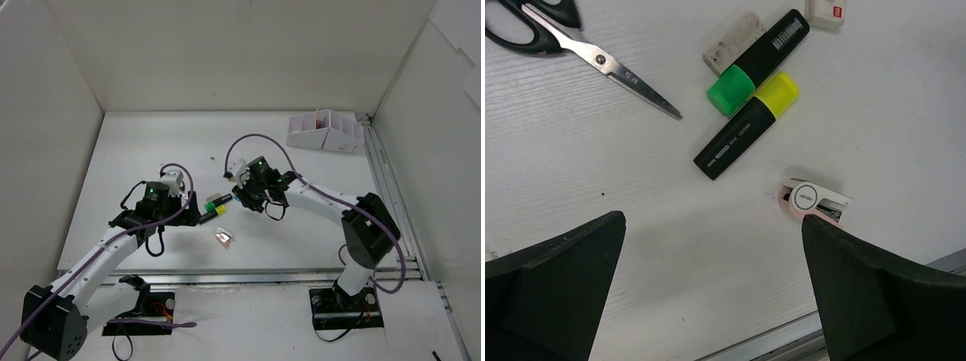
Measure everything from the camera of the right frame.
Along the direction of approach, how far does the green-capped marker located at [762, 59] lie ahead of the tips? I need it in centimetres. Roughly 14.3 centimetres.
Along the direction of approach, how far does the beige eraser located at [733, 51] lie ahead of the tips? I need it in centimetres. Roughly 14.5 centimetres.
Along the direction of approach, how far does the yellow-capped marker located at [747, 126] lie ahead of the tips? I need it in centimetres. Roughly 10.3 centimetres.
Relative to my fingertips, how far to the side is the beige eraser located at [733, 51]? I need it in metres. Right: 0.013 metres.
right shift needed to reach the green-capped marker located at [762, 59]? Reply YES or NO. YES.
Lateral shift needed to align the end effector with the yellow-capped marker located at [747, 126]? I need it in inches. Right: 1.0 inches.
